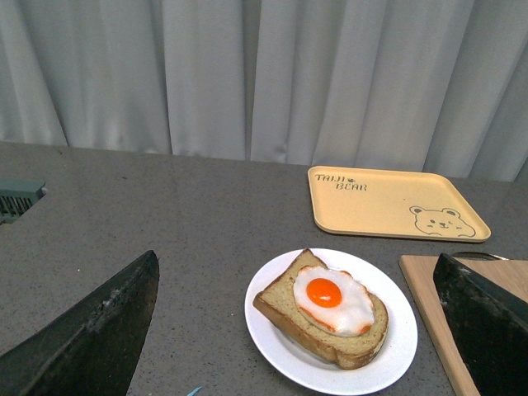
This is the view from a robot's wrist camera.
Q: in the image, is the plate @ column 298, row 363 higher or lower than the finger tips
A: lower
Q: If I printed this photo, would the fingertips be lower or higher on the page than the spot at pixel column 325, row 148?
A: lower
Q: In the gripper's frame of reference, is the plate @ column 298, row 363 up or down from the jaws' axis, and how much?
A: 24.1 centimeters down
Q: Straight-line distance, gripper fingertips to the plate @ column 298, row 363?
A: 27.5 centimeters
